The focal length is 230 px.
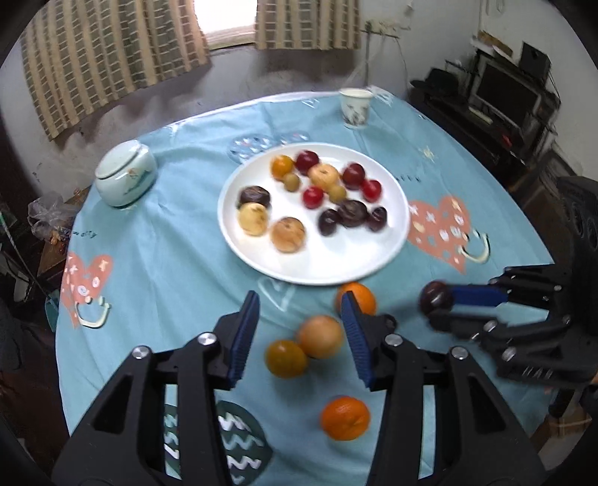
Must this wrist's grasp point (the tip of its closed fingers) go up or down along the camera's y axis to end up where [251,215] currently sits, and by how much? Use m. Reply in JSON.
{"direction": "up", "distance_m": 0.061}

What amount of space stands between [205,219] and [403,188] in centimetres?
31.7

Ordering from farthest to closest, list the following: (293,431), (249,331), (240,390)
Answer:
(240,390) > (293,431) > (249,331)

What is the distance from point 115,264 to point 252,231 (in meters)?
0.23

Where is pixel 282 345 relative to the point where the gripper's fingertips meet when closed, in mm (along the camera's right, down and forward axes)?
(-15, 65, 65)

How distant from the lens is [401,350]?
0.07 metres

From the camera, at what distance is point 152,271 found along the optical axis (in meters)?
0.27

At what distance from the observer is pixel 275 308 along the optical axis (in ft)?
0.79

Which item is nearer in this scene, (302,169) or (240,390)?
(240,390)

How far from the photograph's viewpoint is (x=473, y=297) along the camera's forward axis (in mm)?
136

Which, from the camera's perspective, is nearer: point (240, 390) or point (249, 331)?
point (249, 331)

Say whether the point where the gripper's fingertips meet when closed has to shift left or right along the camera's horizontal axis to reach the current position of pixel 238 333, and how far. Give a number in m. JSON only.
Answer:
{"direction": "left", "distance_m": 0.024}

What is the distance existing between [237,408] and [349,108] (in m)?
0.53

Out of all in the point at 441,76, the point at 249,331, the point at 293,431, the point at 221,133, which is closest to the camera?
the point at 249,331

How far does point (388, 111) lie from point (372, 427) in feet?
2.13

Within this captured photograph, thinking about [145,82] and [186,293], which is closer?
[186,293]

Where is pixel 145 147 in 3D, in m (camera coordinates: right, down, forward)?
(-0.300, -0.177, 0.351)

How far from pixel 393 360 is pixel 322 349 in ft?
0.47

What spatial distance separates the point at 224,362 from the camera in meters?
0.07

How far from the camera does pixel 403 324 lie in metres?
0.23

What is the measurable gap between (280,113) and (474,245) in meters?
0.49

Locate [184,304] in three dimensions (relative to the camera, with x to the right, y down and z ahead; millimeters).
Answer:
(-136, 80, 242)

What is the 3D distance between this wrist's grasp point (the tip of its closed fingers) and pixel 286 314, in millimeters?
119

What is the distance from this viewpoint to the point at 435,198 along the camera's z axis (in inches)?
13.10

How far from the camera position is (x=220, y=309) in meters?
0.24

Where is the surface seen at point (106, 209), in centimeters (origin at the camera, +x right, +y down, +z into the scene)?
(-38.1, -5.5, 33.5)

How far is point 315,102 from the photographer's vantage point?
0.52 metres
